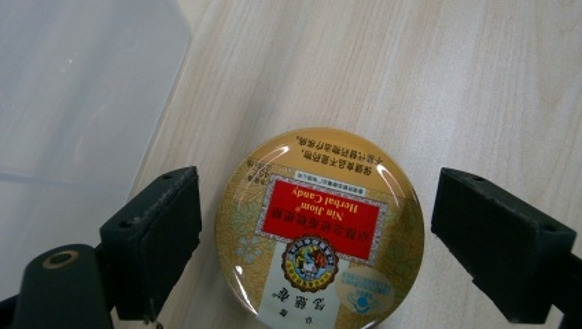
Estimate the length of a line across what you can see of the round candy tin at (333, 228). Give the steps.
Real span ≈ 7.0 cm
Endpoints: (216, 228), (423, 228)
Span in pixels = 423 - 216 = 207 px
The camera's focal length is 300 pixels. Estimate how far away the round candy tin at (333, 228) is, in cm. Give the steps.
Distance from the camera = focal length * real span / span in pixels = 300 * 7.0 / 207 = 10.1 cm
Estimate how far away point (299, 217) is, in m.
0.10
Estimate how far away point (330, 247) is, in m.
0.10
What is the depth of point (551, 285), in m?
0.06
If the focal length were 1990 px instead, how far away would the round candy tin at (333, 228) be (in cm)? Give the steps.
Distance from the camera = focal length * real span / span in pixels = 1990 * 7.0 / 207 = 67.3 cm
